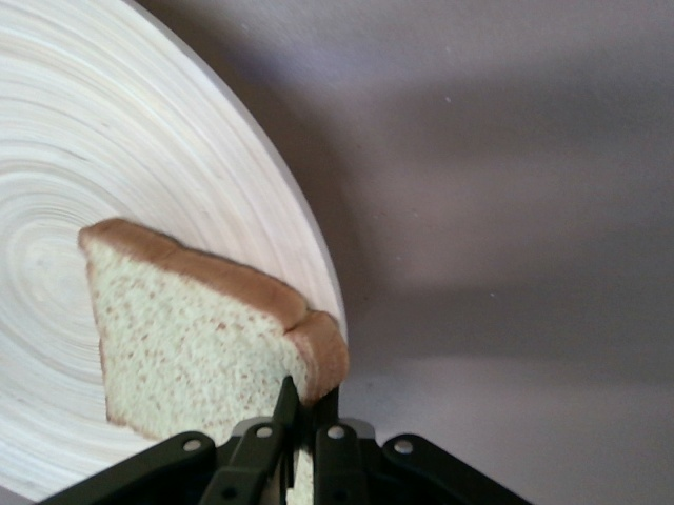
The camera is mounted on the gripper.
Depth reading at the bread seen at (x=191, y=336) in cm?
16.6

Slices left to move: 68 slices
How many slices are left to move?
There are 68 slices left to move.

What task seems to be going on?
Gripping a slice of bread

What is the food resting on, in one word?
Plate

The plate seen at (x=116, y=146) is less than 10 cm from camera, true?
no

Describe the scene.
A black gripper is at the edge of a slice of bread with a brown crust. The bread lies on a round, pale plate with a swirling, wood-like pattern. The plate sits on a plain grey surface with soft shadows.

